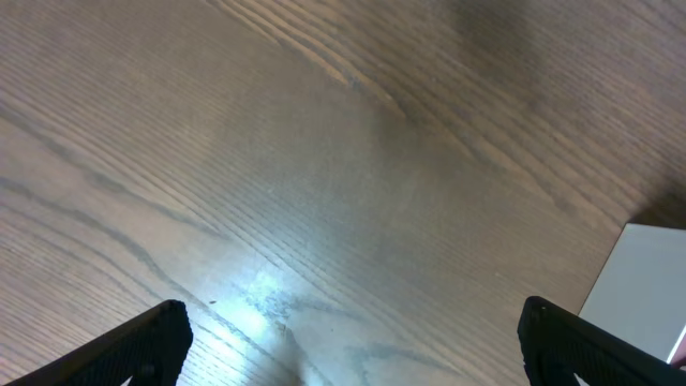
If you measured from the camera, would the point at (579,369) or the point at (558,255) be closer?

The point at (579,369)

I'm wondering how far the point at (17,278) is from the point at (229,313). (in mm)

202 mm

Quick one: the point at (630,299) nearer the lens than the point at (17,278)? (yes/no)

Yes

